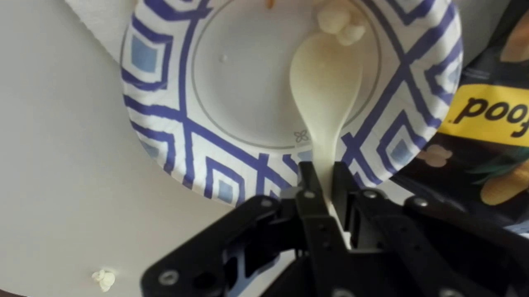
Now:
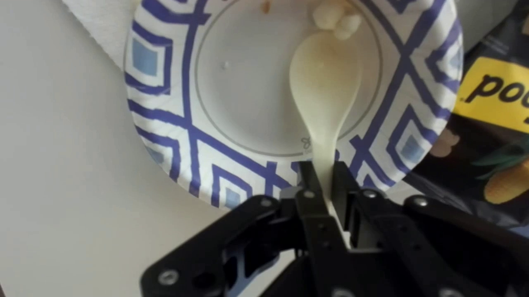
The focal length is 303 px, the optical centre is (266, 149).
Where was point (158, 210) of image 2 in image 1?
[136, 172]
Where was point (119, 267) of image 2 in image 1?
[96, 231]
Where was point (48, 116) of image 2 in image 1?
[1, 61]
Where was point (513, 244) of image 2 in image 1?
on the gripper
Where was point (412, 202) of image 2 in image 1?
on the gripper
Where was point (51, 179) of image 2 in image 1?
[11, 135]
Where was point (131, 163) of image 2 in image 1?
[103, 119]
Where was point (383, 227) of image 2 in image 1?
on the gripper
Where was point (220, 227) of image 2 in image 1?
on the gripper
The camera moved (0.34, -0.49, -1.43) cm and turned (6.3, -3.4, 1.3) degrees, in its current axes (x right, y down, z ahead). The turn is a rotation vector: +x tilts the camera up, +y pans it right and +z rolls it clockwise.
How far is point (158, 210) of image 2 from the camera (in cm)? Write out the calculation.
In image 1: (136, 172)
Lens distortion: small
Without the rotation = (136, 172) rotated by (-6.3, 3.4, -1.3) degrees = (156, 208)
Shift in x = 156 - 158 = -2 px, too small to triangulate
Depth ≈ 23.0 cm
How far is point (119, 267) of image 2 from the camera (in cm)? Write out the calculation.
In image 1: (96, 231)
Lens distortion: small
Without the rotation = (96, 231) rotated by (-6.3, 3.4, -1.3) degrees = (115, 269)
Shift in x = 115 - 119 = -4 px, too small to triangulate
Depth ≈ 27.2 cm
